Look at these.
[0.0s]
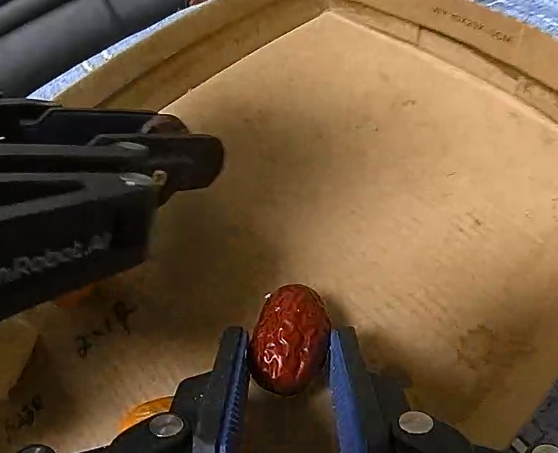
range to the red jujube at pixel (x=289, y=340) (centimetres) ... 11.5
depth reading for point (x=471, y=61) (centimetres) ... 19.1
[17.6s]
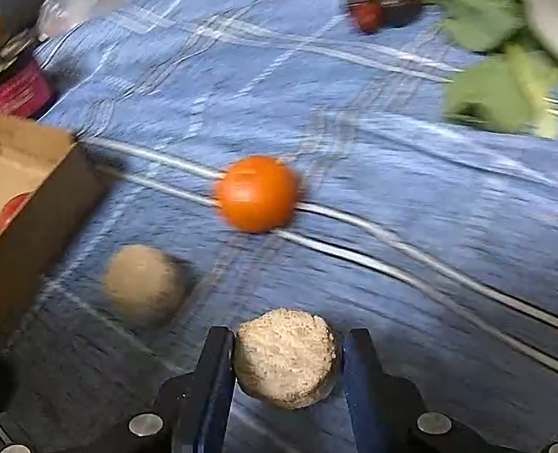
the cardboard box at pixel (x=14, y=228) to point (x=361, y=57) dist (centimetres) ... 21.4
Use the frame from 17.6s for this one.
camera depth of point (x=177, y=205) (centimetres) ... 20.5
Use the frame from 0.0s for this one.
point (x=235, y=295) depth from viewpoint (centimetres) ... 14.8
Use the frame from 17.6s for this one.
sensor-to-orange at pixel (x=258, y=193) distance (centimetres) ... 17.2
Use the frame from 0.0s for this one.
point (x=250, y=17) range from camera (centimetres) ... 22.1
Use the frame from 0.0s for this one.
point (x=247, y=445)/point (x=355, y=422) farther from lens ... point (x=247, y=445)
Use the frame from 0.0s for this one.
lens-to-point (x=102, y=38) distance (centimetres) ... 87.3
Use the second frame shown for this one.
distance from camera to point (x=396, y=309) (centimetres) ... 14.8
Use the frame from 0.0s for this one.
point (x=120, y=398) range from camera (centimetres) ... 13.2
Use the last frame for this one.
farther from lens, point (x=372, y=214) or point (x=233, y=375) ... point (x=372, y=214)
